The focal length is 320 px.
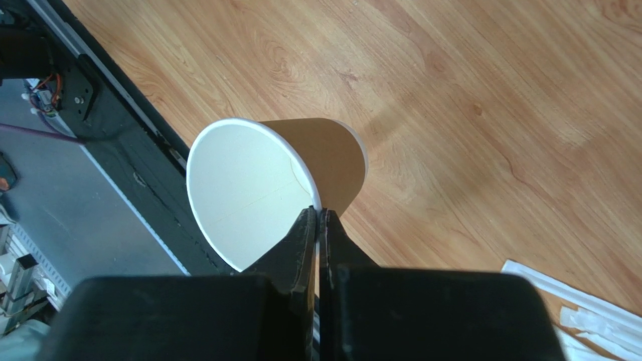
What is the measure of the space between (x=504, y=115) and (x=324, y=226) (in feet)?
0.663

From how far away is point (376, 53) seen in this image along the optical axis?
27.4cm

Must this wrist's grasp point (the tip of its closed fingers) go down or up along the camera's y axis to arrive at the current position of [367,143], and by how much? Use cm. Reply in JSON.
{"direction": "up", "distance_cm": 5.1}

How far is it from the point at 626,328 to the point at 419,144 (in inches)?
8.47

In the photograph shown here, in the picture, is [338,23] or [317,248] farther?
[338,23]

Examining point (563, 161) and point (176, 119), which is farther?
point (176, 119)

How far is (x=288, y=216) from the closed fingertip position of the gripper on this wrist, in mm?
56

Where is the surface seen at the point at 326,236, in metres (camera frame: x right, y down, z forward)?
(0.003, 0.019, 0.107)

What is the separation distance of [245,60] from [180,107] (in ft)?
0.374

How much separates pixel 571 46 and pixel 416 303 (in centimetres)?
26.8

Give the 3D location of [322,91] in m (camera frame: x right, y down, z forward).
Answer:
(0.005, -0.083, 0.305)

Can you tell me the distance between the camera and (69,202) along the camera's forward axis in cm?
56.0

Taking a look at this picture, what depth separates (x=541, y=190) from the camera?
0.825ft

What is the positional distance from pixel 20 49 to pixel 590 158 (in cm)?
62.2

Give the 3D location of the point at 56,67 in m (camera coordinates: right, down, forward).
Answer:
(-0.364, -0.156, 0.447)

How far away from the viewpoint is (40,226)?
0.638 metres

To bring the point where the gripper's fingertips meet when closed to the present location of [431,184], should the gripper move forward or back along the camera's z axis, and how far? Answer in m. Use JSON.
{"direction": "forward", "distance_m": 0.138}

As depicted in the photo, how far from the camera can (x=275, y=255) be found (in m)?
0.091

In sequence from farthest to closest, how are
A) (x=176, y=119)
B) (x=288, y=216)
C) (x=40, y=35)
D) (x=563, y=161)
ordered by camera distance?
(x=40, y=35) > (x=176, y=119) > (x=563, y=161) > (x=288, y=216)

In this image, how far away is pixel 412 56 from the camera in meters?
0.263

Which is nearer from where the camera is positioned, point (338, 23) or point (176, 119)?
point (338, 23)

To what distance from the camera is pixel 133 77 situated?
0.408 meters

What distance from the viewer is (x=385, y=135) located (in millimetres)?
292

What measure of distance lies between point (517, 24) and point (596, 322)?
0.243 m

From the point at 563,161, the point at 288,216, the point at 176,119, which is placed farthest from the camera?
the point at 176,119

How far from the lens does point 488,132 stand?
10.05 inches

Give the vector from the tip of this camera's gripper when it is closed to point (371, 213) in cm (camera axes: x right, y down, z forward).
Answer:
(5.5, 1.7, 17.2)
